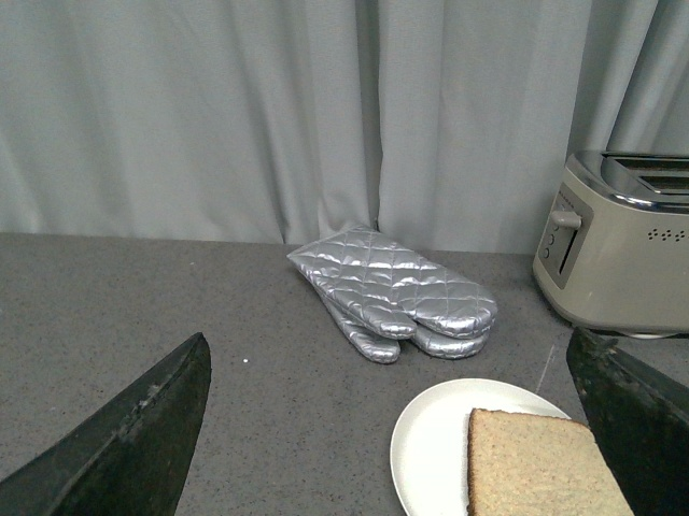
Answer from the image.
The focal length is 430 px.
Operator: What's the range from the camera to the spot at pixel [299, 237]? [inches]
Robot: about 27.7 in
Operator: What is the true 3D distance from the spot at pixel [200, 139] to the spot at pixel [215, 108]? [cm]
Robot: about 5.4 cm
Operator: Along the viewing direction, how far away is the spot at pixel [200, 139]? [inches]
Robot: about 24.2 in
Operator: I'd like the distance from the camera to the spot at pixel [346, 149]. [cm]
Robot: about 60.6 cm
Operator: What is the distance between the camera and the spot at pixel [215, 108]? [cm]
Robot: about 58.6 cm
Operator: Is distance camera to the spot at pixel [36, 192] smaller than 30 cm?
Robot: nope
